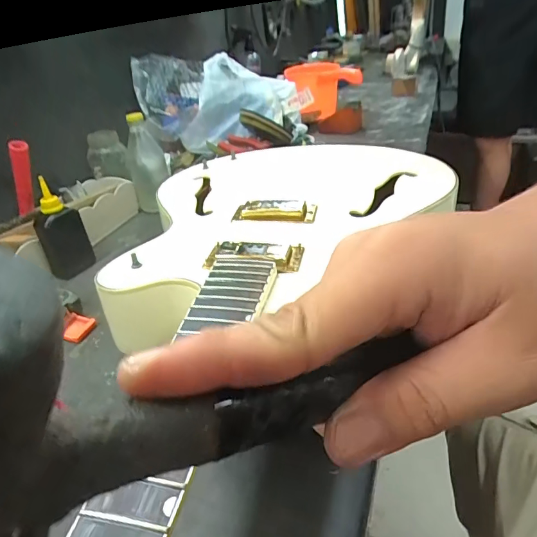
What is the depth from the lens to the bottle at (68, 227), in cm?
61.6
